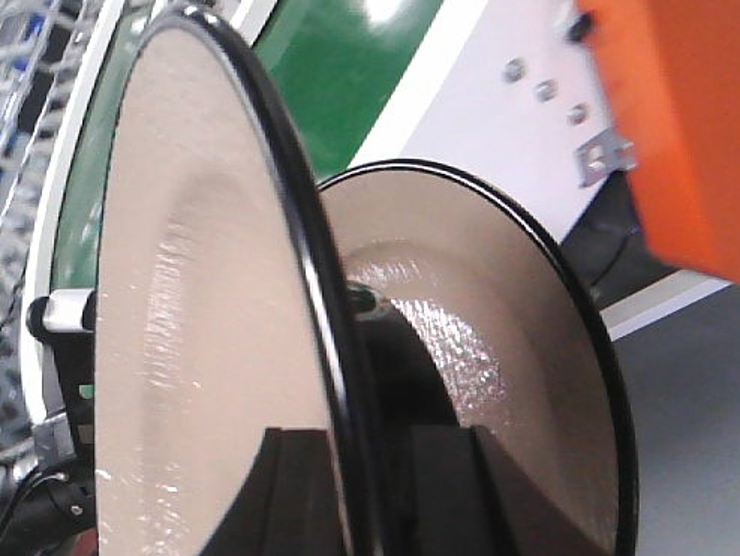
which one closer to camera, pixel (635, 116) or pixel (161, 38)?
Between pixel (635, 116) and pixel (161, 38), the one that comes first in depth is pixel (161, 38).
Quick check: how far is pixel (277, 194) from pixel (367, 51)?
The distance separating pixel (277, 194) and pixel (367, 51) is roughly 91.3cm.
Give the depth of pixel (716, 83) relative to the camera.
In camera coordinates, pixel (716, 83) has a depth of 70.5cm.
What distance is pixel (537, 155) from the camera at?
Seen from the camera, pixel (537, 155) lies at a depth of 76.8cm.
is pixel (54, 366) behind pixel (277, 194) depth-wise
yes
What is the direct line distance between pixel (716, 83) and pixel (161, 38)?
The straight-line distance between pixel (716, 83) and pixel (161, 38) is 66.9cm.
